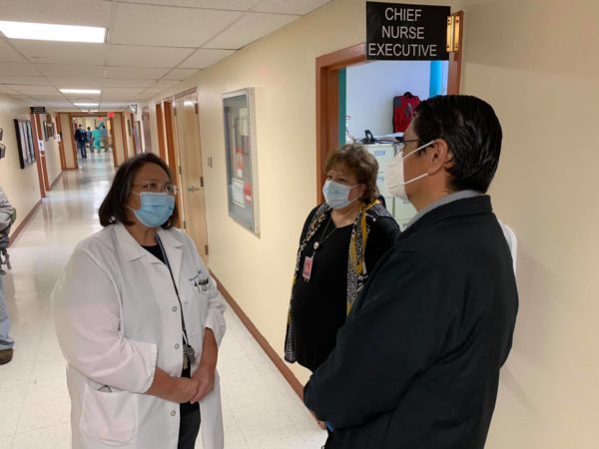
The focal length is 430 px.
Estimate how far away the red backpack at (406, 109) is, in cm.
385.4
